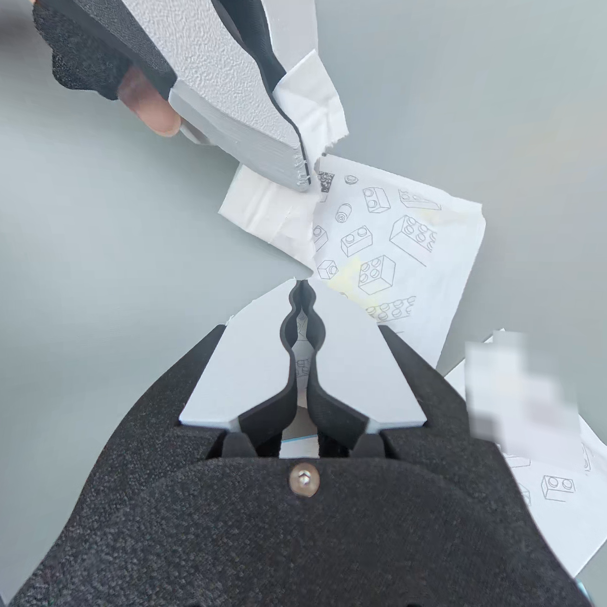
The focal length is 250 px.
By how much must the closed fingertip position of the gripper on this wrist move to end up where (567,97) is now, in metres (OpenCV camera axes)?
(0.167, -0.120, 0.018)

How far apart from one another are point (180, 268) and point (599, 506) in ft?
0.821

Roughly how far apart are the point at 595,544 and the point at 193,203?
0.885 feet

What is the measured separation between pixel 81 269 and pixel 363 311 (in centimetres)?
14.9

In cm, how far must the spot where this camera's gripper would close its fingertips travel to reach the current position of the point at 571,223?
17.4

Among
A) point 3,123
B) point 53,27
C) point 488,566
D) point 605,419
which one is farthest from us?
point 605,419

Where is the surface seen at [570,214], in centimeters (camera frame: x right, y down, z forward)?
(16.7, -5.6, 16.0)

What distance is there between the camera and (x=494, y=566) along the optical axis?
0.131 ft

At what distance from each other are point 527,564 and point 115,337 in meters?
0.169

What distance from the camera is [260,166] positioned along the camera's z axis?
97 millimetres

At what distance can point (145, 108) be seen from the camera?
0.314ft

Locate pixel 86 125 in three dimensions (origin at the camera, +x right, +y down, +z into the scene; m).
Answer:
(-0.117, -0.097, 0.138)

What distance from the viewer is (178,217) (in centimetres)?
14.1

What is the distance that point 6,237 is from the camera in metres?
0.134

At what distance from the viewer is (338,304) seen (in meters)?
0.106

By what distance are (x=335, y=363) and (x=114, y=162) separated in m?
0.160

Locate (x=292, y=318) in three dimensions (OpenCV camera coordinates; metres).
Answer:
(-0.004, 0.006, 0.100)

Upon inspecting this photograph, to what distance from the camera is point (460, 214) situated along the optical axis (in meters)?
0.142

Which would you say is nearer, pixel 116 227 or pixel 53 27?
pixel 53 27

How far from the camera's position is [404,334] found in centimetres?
12.4

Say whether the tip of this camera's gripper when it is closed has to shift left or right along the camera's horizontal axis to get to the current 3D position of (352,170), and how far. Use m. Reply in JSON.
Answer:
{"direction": "right", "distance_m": 0.028}

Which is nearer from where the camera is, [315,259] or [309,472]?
[309,472]

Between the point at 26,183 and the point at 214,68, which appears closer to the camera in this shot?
the point at 214,68

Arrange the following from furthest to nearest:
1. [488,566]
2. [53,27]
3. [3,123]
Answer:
[3,123]
[53,27]
[488,566]

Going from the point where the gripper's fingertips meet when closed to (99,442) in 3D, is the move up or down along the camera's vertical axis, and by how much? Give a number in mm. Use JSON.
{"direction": "down", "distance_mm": 84}

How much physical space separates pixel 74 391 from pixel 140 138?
0.463ft

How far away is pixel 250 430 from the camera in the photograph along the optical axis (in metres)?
0.066
